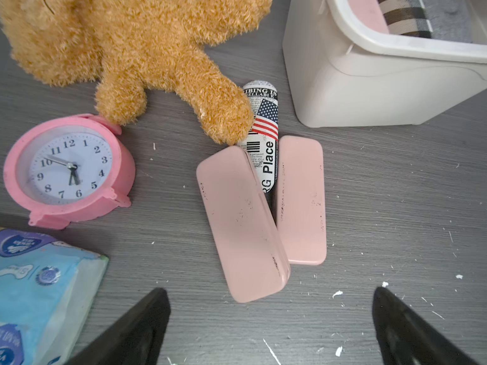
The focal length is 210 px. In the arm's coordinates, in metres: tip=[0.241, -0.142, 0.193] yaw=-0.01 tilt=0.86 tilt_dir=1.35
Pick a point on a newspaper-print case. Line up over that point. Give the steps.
Newspaper-print case: pixel (266, 130)
Spot straight below the gripper: (233, 281)
Gap right in the picture: about 0.035 m
Gap up in the picture: about 0.176 m
Picture right, in the arm's axes = (cos(yaw), sin(yaw)) = (cos(-0.01), sin(-0.01)) = (1.000, -0.010)
Picture up, in the arm's axes = (-sin(yaw), cos(yaw)) = (0.010, 1.000)
Move = gap right * picture right + gap up * picture up = 0.035 * (1.000, -0.010) + 0.176 * (0.010, 1.000) = (0.037, 0.176) m
New position = tip + move = (0.241, -0.142) + (0.037, 0.176) = (0.278, 0.034) m
Distance to move = sqrt(0.037^2 + 0.176^2) = 0.180 m
Already lined up (within 0.02 m)? 0.180 >= 0.02, so no
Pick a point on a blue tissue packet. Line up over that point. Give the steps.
Blue tissue packet: pixel (15, 287)
Spot straight below the gripper: (233, 281)
Gap right in the picture: about -0.174 m
Gap up in the picture: about 0.000 m
Picture right, in the arm's axes = (cos(yaw), sin(yaw)) = (cos(-0.01), sin(-0.01)) = (1.000, -0.010)
Picture up, in the arm's axes = (-sin(yaw), cos(yaw)) = (0.010, 1.000)
Move = gap right * picture right + gap up * picture up = -0.174 * (1.000, -0.010) + 0.000 * (0.010, 1.000) = (-0.174, 0.002) m
New position = tip + move = (0.241, -0.142) + (-0.174, 0.002) = (0.067, -0.140) m
Distance to move = sqrt((-0.174)^2 + 0.002^2) = 0.174 m
Already lined up (within 0.02 m)? 0.174 >= 0.02, so no
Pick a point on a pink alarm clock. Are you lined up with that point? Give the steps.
Pink alarm clock: pixel (68, 170)
Spot straight below the gripper: (233, 281)
Gap right in the picture: about -0.178 m
Gap up in the picture: about 0.103 m
Picture right, in the arm's axes = (cos(yaw), sin(yaw)) = (cos(-0.01), sin(-0.01)) = (1.000, -0.010)
Picture up, in the arm's axes = (-sin(yaw), cos(yaw)) = (0.010, 1.000)
Move = gap right * picture right + gap up * picture up = -0.178 * (1.000, -0.010) + 0.103 * (0.010, 1.000) = (-0.177, 0.105) m
New position = tip + move = (0.241, -0.142) + (-0.177, 0.105) = (0.064, -0.037) m
Distance to move = sqrt((-0.177)^2 + 0.105^2) = 0.206 m
Lined up (within 0.02 m)? 0.206 >= 0.02, so no
